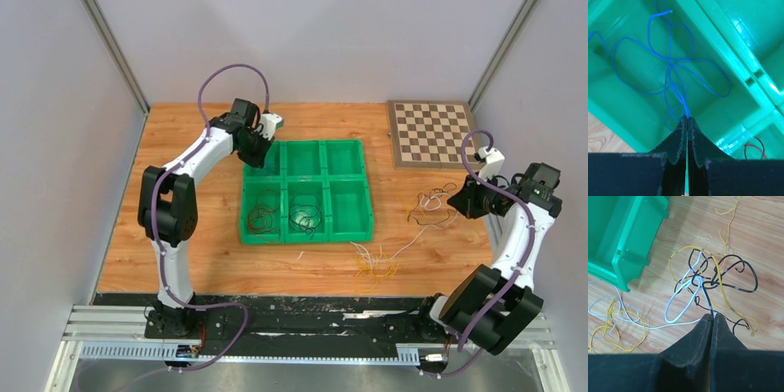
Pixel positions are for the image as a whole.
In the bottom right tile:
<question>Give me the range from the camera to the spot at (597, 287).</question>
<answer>0.402 metres</answer>
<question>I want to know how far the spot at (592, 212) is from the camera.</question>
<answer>0.362 metres</answer>
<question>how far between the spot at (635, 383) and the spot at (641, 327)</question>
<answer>0.342 metres</answer>
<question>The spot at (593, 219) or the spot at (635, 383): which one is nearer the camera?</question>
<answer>The spot at (635, 383)</answer>
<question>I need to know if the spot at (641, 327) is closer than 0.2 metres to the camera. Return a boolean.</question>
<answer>False</answer>
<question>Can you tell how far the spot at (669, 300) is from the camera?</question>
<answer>0.345 metres</answer>
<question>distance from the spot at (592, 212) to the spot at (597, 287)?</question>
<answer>0.130 metres</answer>
